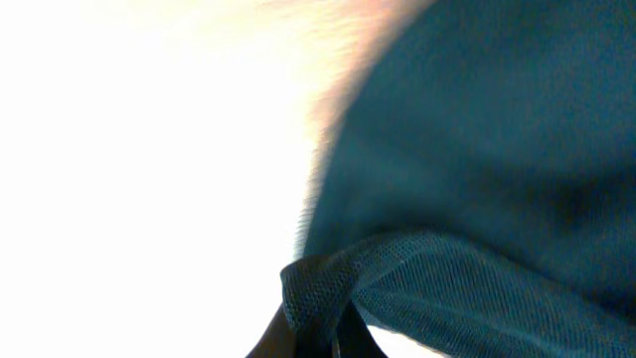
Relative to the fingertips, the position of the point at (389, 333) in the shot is lower.
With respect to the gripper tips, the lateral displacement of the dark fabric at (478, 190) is 6.5 cm right.
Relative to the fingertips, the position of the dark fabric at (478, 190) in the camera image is higher.
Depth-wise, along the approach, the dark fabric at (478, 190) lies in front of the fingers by 4.4 cm.
